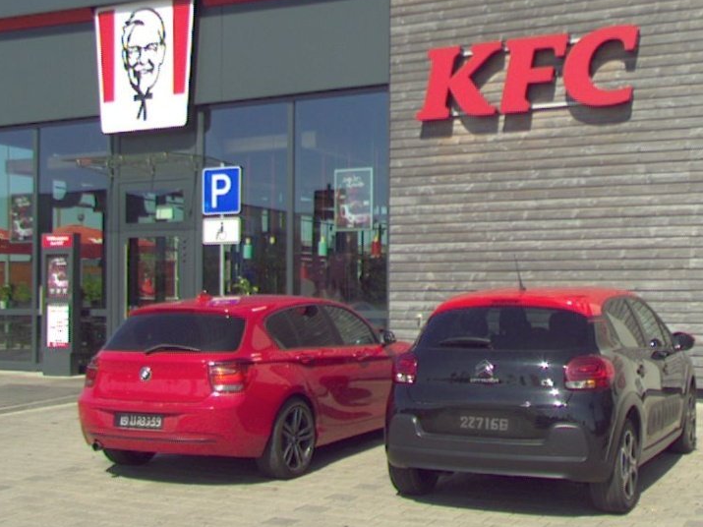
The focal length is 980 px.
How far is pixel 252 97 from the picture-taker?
14506 mm

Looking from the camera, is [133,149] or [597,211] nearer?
[597,211]

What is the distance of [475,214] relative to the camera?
1273 centimetres

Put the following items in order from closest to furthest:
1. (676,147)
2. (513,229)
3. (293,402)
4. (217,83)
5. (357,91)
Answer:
(293,402) < (676,147) < (513,229) < (357,91) < (217,83)

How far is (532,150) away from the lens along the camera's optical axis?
40.7 feet

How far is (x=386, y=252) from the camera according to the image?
13468mm

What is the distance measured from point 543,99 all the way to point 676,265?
2643 millimetres

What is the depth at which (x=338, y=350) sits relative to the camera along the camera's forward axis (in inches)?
333

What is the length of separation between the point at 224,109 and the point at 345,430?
24.8ft

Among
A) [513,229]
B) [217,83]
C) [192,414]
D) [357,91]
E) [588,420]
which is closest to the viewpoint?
[588,420]

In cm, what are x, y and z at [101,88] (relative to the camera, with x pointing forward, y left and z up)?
(1573, 390, 267)

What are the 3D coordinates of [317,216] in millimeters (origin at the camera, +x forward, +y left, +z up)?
(15713, 533, 723)

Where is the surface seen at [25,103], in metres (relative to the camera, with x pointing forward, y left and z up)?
(16.71, 5.41, 2.58)

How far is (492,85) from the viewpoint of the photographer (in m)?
12.7

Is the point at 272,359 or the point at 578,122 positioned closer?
the point at 272,359

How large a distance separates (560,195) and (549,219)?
0.33m

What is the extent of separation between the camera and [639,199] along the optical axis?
11701mm

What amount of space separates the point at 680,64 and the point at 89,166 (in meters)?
8.99

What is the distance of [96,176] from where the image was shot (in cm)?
1567

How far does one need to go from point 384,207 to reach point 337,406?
5326 millimetres

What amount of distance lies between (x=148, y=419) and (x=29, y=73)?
11.1 meters

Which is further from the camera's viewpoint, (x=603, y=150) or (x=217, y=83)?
(x=217, y=83)

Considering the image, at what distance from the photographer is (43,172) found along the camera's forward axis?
16922 mm
